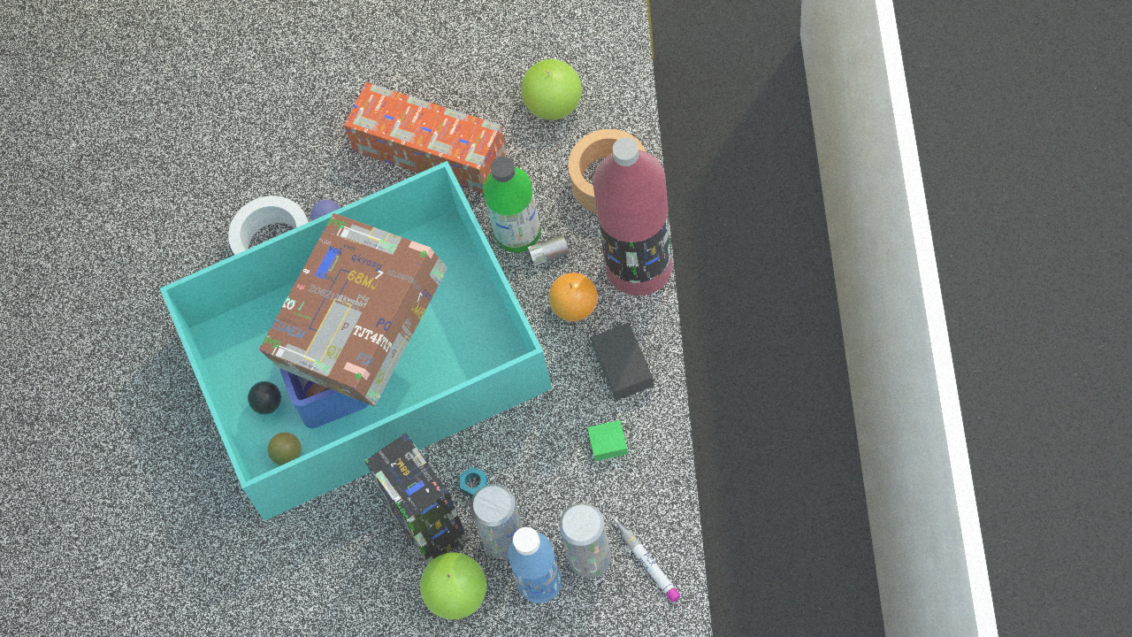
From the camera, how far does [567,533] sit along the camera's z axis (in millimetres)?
2332

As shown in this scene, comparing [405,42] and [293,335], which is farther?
[405,42]

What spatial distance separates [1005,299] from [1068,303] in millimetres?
104

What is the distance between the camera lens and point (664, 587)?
7.940ft

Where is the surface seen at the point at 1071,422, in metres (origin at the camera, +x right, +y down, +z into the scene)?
(0.820, 0.169, 3.236)

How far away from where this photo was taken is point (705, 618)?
94.98 inches

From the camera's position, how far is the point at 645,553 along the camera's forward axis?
244.0 cm

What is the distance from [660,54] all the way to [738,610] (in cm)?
104.1

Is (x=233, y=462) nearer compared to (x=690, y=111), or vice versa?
(x=233, y=462)

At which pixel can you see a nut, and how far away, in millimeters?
[470, 475], 2505 millimeters

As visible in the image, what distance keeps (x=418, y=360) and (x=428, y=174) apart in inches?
9.46

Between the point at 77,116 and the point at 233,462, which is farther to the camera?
the point at 77,116

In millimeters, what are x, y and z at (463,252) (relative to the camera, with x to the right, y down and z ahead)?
(-135, -87, 2645)

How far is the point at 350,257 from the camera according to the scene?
97.30 inches

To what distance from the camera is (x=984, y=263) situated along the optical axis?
336.7 cm

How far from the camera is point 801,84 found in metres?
3.543

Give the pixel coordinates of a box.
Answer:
(622, 361)

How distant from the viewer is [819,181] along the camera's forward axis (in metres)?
3.459

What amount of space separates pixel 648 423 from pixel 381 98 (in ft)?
1.882
